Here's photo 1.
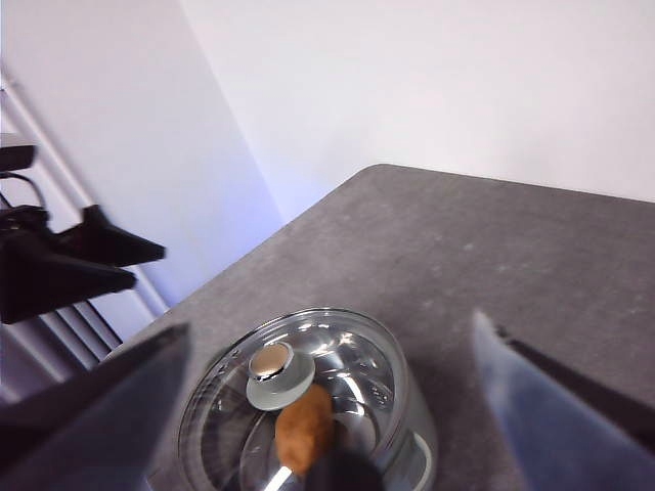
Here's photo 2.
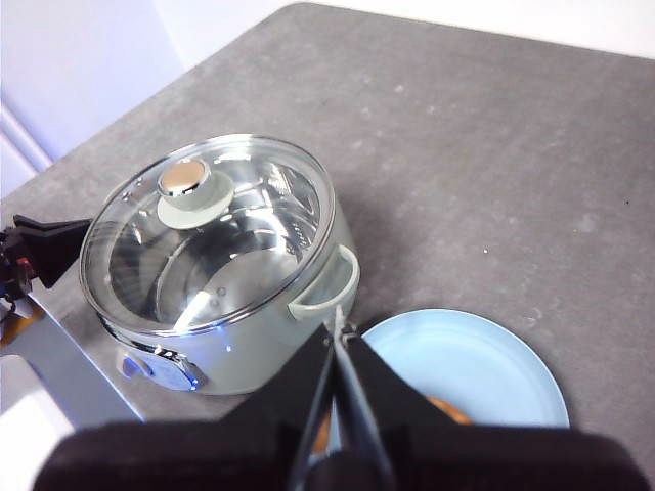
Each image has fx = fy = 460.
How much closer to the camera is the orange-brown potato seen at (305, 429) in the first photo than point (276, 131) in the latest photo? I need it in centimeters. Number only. 26.6
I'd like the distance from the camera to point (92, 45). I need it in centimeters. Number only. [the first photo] 122.4
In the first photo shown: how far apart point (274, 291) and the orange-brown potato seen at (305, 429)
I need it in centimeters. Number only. 40.4
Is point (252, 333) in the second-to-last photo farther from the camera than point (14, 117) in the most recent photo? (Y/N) N.
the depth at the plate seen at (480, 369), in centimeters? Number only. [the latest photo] 42.4
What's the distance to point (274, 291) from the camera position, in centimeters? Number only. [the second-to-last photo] 84.4
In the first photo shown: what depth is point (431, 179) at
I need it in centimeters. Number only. 98.7
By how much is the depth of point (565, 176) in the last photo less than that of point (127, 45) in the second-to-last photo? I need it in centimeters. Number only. 72.8
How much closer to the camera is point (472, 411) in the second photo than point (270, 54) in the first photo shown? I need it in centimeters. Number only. 79.9
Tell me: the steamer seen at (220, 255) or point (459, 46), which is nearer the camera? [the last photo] steamer seen at (220, 255)
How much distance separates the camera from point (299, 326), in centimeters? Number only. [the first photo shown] 53.6
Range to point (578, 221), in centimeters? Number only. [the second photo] 50.7
